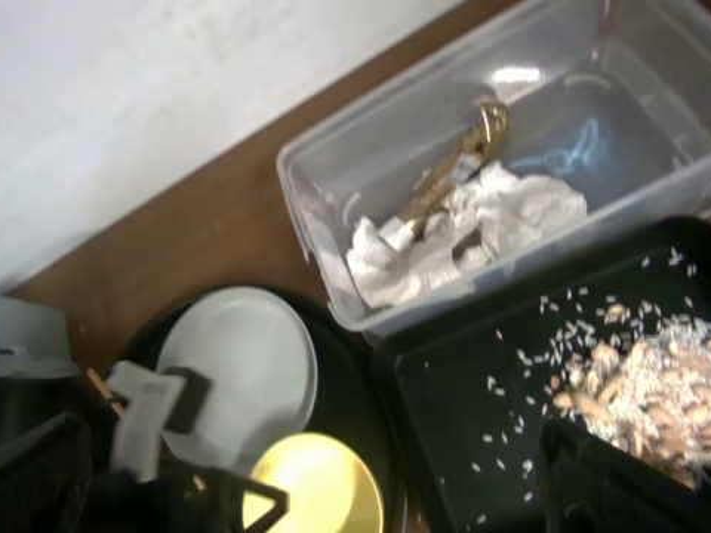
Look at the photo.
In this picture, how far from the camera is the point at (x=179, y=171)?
593 mm.

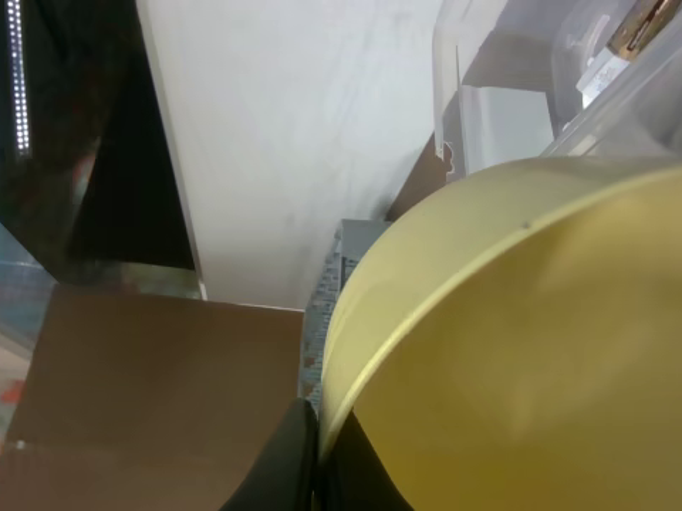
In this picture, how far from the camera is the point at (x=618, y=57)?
241 mm.

